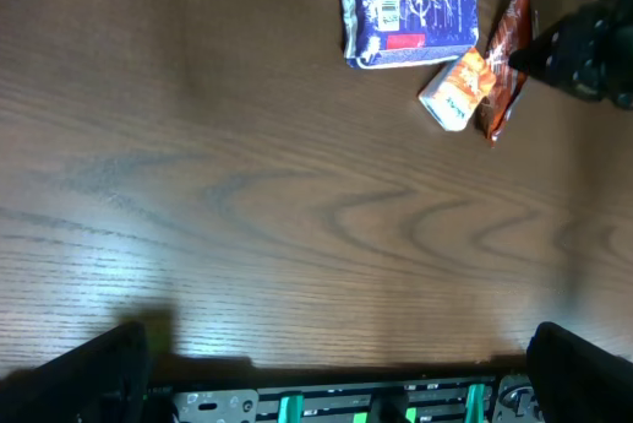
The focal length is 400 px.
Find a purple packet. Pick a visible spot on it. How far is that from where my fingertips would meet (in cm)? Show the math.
Where the fingertips would meet: pixel (332, 344), depth ≈ 9.5 cm
Purple packet: pixel (412, 19), depth ≈ 34.7 cm
Forward = object depth - fingertip depth = 34.7 - 9.5 = 25.2 cm
Right of the fingertips ≈ 6.7 cm
Down from the fingertips ≈ -19.5 cm
Total distance = √(forward² + right² + down²) = √(25.2² + 6.7² + (-19.5)²) = 32.6 cm
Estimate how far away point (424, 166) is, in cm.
43.8
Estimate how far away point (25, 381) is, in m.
0.064
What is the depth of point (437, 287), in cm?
46.8
